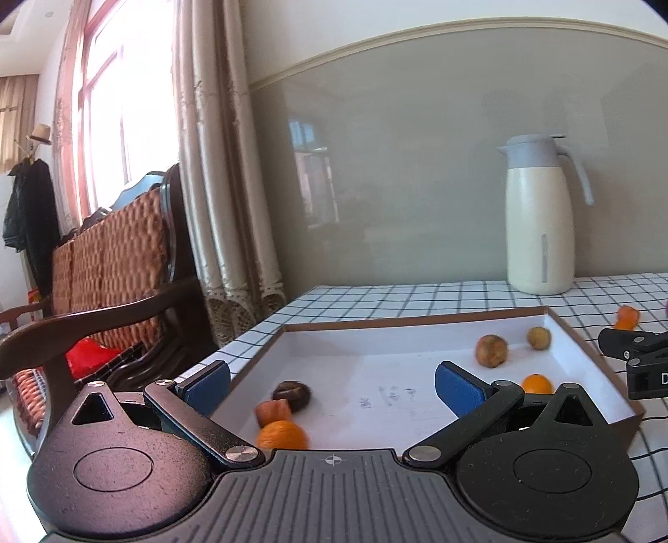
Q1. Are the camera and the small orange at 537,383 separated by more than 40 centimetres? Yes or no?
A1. no

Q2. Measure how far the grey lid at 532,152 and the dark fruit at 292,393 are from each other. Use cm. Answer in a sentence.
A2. They're about 51.0 centimetres apart.

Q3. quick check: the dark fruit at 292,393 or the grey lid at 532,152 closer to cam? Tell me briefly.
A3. the dark fruit

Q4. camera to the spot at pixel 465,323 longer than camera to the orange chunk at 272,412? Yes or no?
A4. yes

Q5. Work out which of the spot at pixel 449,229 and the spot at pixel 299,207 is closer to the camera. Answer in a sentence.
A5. The spot at pixel 449,229 is closest.

